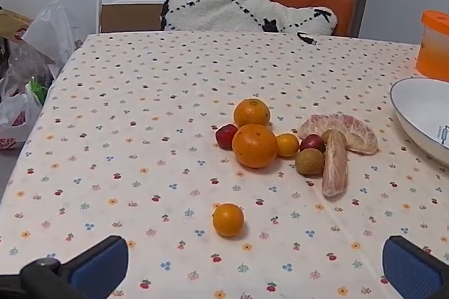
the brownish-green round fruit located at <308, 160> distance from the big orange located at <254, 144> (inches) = 2
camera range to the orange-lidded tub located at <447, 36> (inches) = 22
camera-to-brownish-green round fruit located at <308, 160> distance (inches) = 14
